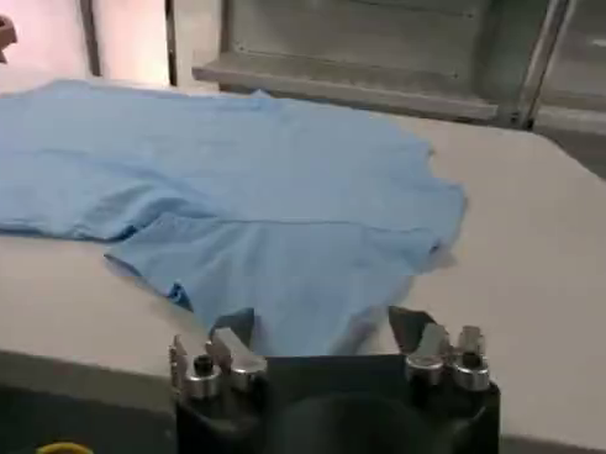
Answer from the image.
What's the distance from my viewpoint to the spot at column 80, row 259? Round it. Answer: Close to 26 cm.
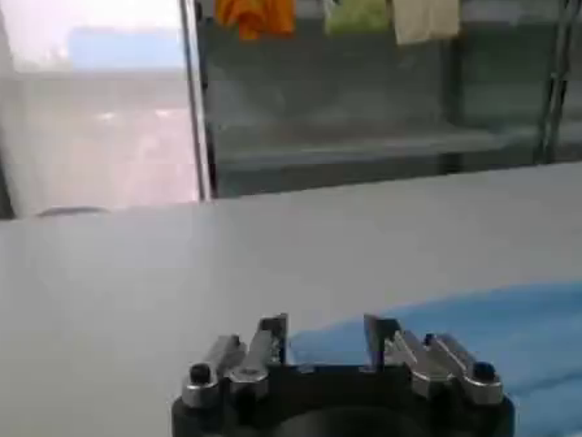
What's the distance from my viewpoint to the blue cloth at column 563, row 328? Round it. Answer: Close to 28 cm.
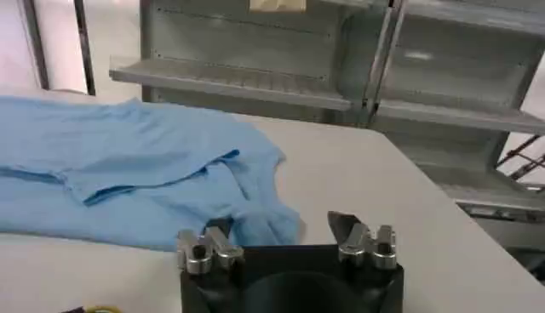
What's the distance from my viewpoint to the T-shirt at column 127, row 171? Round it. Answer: Close to 31 cm.
